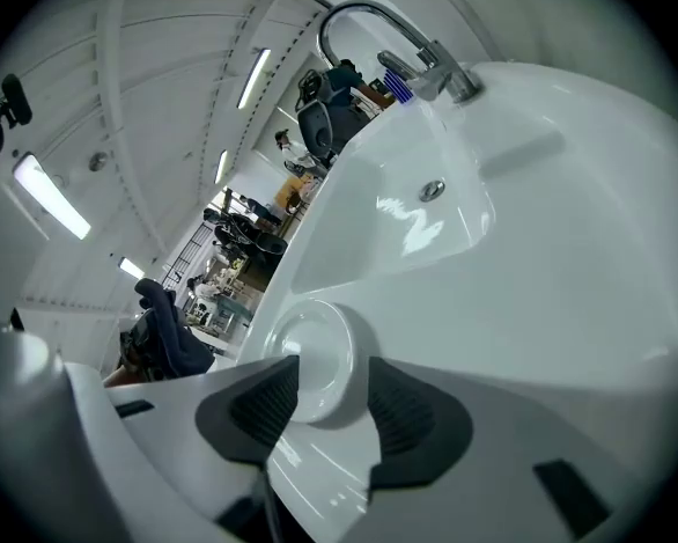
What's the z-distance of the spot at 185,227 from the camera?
368 cm
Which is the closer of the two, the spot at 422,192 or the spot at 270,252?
The spot at 422,192
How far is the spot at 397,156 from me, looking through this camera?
54 cm
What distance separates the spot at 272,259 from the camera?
268 cm
